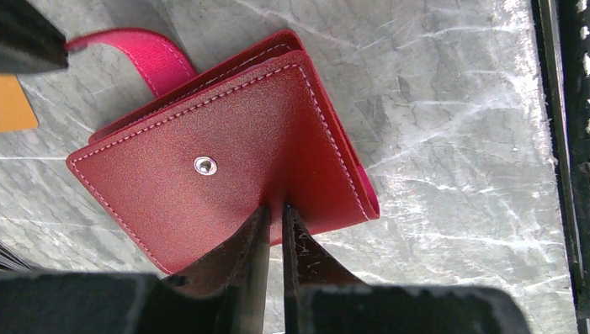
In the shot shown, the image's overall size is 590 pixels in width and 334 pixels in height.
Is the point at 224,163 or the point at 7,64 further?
the point at 224,163

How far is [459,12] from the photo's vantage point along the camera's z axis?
0.115 metres

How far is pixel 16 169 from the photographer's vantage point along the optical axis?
0.588 ft

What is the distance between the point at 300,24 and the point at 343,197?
63 mm

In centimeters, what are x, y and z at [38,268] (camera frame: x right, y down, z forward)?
(-15.5, 6.2, 21.5)

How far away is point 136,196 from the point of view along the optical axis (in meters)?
0.147

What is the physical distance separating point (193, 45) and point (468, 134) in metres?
0.106

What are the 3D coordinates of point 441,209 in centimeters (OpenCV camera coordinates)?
(6.0, 1.8, 15.0)

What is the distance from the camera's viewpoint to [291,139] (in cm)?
12.6

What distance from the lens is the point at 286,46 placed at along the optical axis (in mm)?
124

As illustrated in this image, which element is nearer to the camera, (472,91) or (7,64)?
(7,64)

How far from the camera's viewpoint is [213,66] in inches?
5.38

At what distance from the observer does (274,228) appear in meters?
0.150

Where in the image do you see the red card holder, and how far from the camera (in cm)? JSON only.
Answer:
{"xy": [256, 135], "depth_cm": 12.7}

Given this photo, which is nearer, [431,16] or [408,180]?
[431,16]

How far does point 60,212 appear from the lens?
7.42 inches

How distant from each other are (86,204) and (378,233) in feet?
0.476
